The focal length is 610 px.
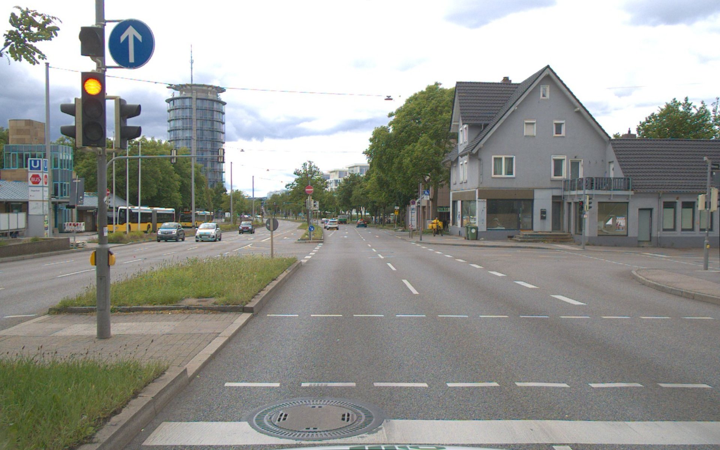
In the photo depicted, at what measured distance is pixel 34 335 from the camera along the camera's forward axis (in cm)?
784

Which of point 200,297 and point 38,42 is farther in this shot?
point 200,297

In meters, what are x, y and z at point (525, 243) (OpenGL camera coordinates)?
(10.24, -1.37, -38.76)

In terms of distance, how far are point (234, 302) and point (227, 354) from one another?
2984 mm

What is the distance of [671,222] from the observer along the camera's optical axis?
40.4 metres

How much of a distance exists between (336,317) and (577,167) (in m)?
38.4

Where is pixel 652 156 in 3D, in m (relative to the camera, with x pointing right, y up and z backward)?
(20.04, 4.28, -42.28)

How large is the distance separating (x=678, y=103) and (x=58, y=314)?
52.8 m

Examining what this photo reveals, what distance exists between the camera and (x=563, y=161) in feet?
145

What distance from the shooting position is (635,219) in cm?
4010

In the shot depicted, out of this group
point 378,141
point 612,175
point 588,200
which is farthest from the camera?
point 378,141

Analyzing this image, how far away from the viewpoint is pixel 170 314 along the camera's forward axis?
9405mm

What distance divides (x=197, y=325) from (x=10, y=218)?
27292mm

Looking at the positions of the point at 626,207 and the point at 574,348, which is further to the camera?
the point at 626,207

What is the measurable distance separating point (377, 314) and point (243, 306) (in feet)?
7.15

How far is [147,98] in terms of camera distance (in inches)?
300

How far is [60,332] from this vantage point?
8.13 meters

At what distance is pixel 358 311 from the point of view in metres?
10.4

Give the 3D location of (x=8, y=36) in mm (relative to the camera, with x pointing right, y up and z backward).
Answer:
(-2017, 995, -3421)

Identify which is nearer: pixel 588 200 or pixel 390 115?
pixel 588 200

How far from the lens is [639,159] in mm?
42066

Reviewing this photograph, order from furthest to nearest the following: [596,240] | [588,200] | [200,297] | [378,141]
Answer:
[378,141] → [596,240] → [588,200] → [200,297]

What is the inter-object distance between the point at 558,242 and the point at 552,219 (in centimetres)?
311
